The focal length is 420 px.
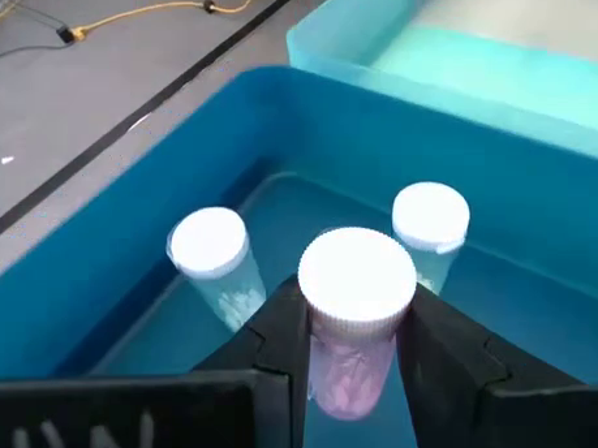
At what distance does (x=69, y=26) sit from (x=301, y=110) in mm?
2700

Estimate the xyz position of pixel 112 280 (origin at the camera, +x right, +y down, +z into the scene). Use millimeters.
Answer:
(-80, 24, 184)

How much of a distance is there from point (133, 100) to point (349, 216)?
6.196 feet

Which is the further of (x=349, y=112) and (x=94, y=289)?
(x=349, y=112)

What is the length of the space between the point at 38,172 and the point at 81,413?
6.224 feet

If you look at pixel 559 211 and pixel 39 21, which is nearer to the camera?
pixel 559 211

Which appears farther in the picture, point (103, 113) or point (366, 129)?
point (103, 113)

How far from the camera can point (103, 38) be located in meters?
2.261

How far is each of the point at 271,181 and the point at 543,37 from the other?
0.778 ft

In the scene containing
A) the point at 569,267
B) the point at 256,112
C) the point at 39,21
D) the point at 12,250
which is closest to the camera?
the point at 569,267

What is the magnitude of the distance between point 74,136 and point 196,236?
6.144ft

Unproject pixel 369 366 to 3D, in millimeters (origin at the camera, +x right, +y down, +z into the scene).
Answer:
(17, 35, 102)

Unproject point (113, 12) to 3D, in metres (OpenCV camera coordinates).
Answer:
(-1.048, -1.203, 2.447)

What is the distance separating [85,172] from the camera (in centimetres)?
162.0

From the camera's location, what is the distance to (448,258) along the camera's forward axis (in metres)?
0.152

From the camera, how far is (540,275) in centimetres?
19.3

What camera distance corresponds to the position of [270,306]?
87mm

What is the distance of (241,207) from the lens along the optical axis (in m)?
0.236

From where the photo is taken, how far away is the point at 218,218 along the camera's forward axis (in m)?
0.155

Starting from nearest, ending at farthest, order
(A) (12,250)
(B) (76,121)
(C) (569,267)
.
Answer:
1. (C) (569,267)
2. (A) (12,250)
3. (B) (76,121)

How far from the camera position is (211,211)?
0.157 meters

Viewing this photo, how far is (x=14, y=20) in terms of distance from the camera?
8.198ft

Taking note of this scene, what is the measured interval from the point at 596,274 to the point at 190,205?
0.628 ft
